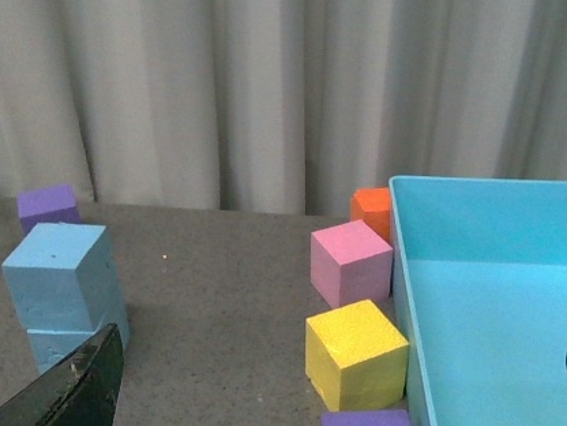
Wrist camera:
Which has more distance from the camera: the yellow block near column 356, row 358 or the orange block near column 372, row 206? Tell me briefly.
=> It would be the orange block.
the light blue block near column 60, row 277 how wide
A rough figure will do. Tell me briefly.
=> It measures about 8 centimetres.
